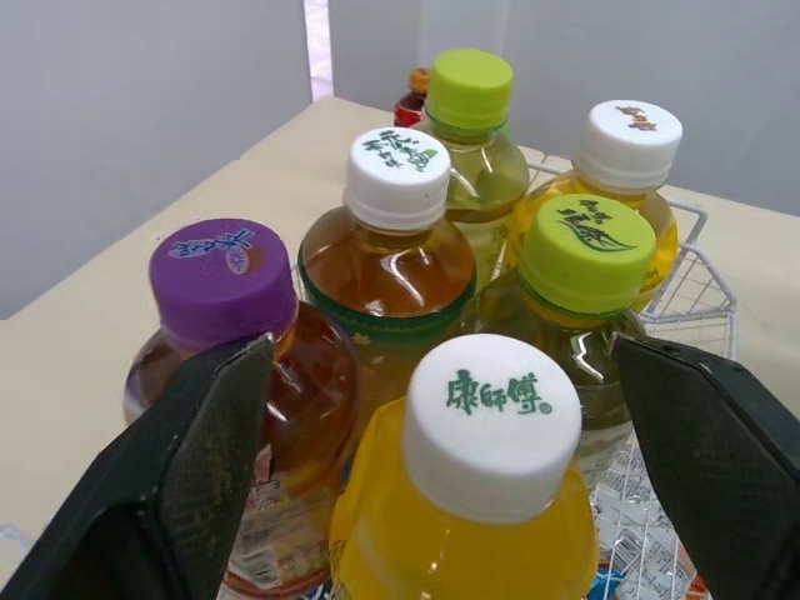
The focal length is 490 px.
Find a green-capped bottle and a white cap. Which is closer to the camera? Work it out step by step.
Green-capped bottle: pixel (570, 290), depth: about 12.8 cm
White cap: pixel (488, 463), depth: about 7.3 cm
Comparison: 7.3 < 12.8
Closer: white cap
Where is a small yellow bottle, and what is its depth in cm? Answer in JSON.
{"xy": [626, 150], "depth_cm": 16.7}
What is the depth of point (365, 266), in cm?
16.9
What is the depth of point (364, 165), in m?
0.149
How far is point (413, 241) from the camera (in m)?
0.166
